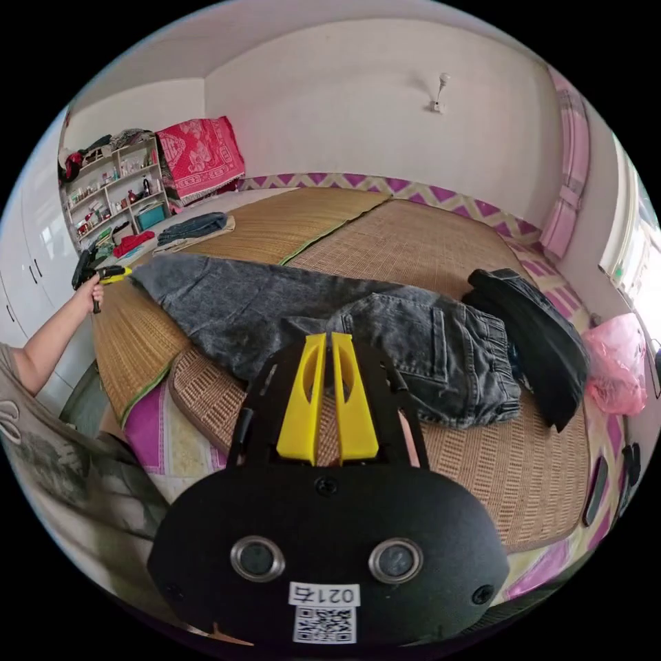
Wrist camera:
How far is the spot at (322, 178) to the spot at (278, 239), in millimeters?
Approx. 1857 millimeters.

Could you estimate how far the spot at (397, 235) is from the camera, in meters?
Approx. 0.957 meters.

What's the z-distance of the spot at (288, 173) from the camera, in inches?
Approx. 80.0 inches.

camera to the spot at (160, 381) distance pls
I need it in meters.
Approx. 0.373 meters.

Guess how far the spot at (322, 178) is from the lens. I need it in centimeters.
Approx. 194.0 centimeters.

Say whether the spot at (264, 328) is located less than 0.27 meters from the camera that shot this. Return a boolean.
False

